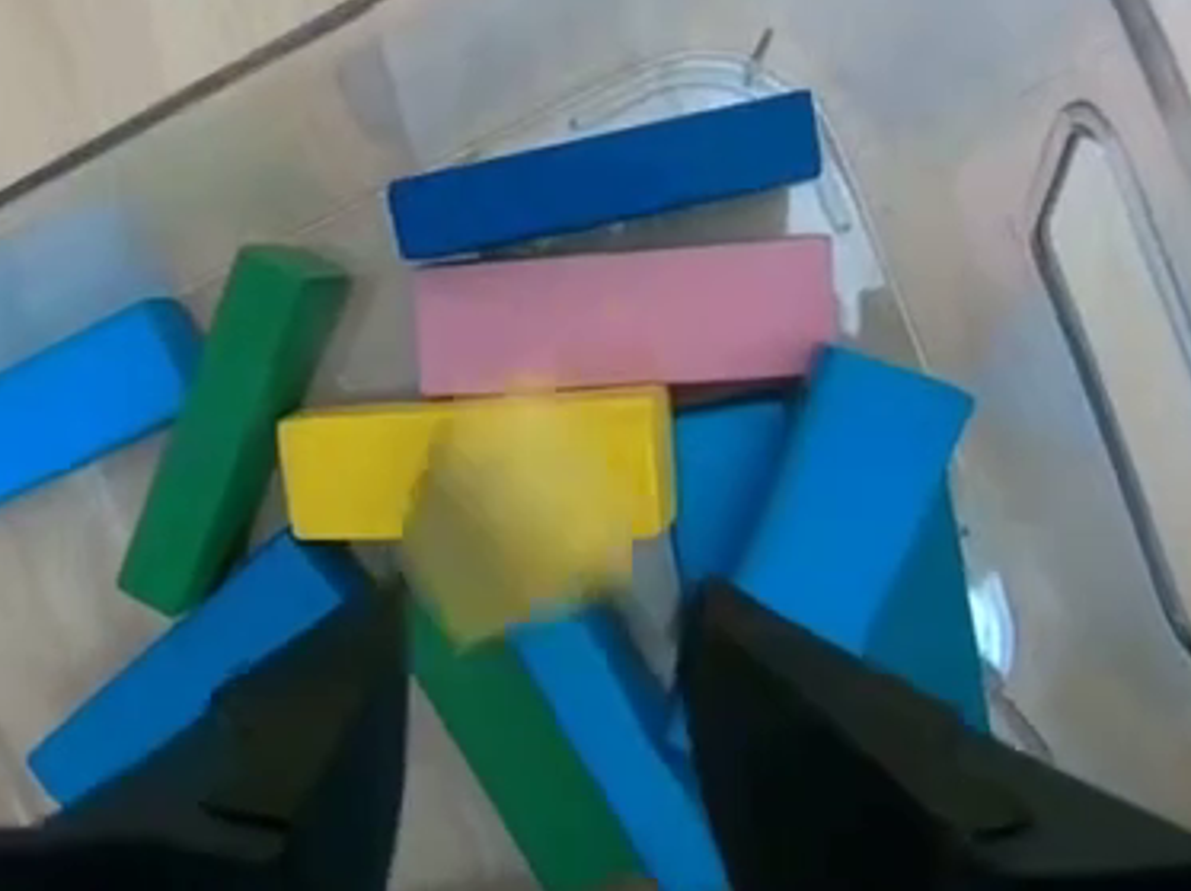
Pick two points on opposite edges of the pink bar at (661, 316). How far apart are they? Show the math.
Actual size ≈ 7.4 cm
Opposite edges: (417, 334), (835, 304)
Apparent size = √((835 - 417)² + (334 - 304)²) = 419 px
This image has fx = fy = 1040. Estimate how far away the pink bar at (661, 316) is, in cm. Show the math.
Depth = focal length · actual size / apparent size = 1040 · 7.4 / 419 = 18.4 cm
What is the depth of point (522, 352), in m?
0.191
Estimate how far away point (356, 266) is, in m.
0.214
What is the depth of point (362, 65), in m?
0.205
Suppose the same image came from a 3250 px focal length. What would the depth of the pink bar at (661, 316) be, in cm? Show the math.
Depth = focal length · actual size / apparent size = 3250 · 7.4 / 419 = 57.4 cm
